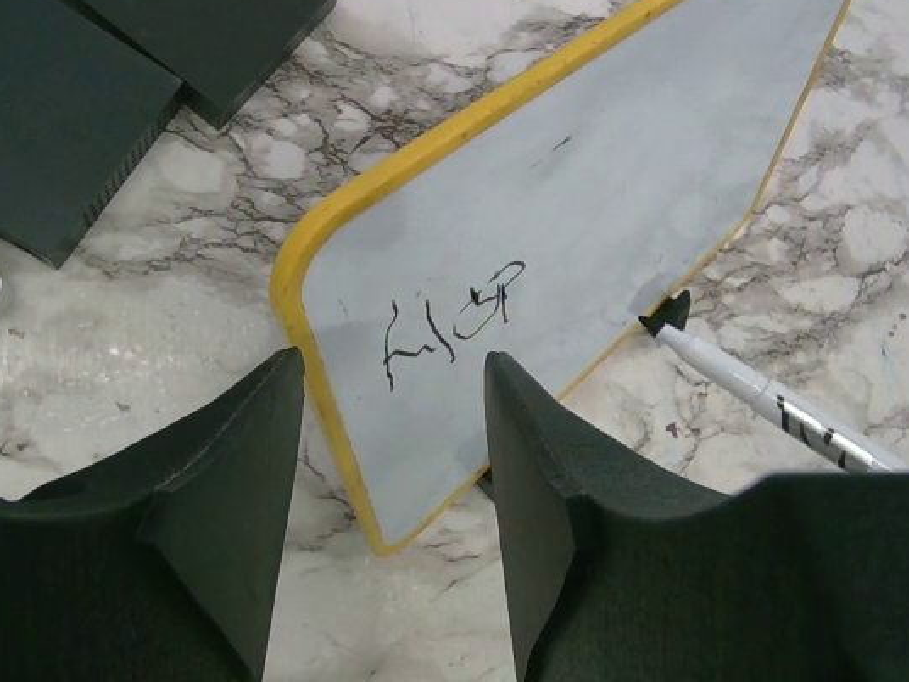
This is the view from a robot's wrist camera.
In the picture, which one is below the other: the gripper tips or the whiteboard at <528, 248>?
The gripper tips.
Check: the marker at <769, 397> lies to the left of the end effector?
No.
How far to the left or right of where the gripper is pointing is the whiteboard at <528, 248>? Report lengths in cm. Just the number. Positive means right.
+4.0
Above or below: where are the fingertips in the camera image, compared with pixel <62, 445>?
Above.
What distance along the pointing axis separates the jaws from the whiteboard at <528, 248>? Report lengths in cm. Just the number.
6.4
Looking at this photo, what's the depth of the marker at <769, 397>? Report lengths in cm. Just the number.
16.7
